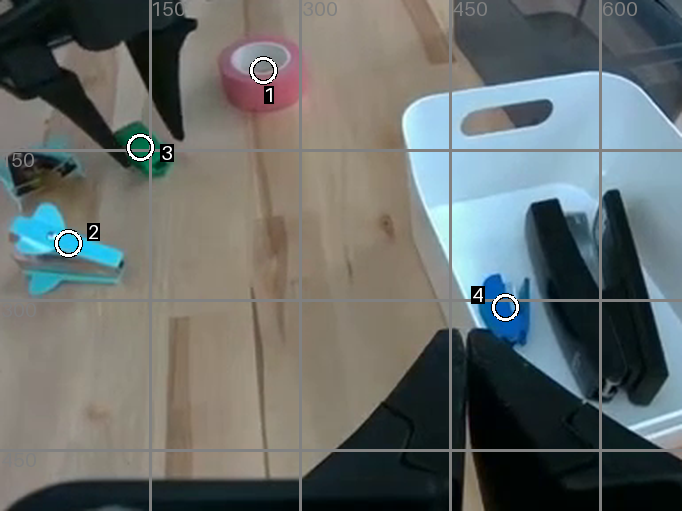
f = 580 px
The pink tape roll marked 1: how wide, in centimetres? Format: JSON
{"answer_cm": 6.0}
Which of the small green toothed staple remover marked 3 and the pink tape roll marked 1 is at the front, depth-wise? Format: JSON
{"answer": "small green toothed staple remover"}
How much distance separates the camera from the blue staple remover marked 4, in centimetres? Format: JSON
{"answer_cm": 29.9}
